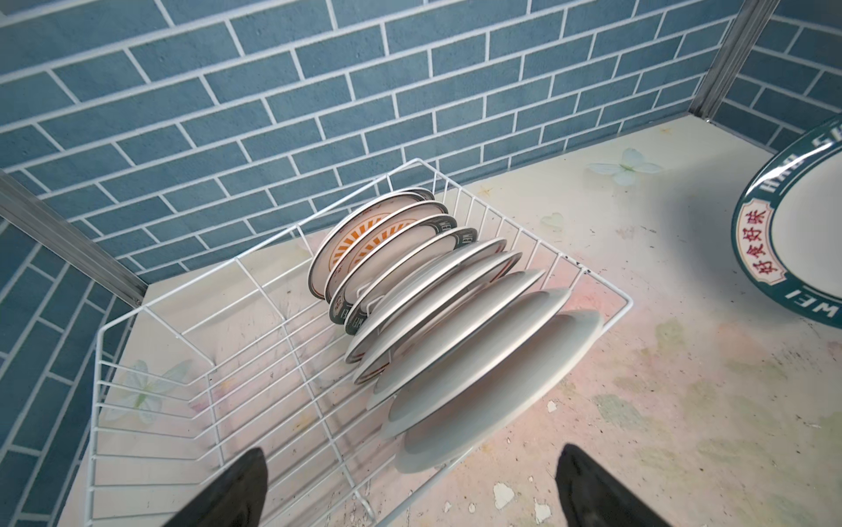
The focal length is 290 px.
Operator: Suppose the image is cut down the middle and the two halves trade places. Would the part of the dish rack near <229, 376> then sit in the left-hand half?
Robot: no
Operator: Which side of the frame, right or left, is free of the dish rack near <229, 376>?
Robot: right
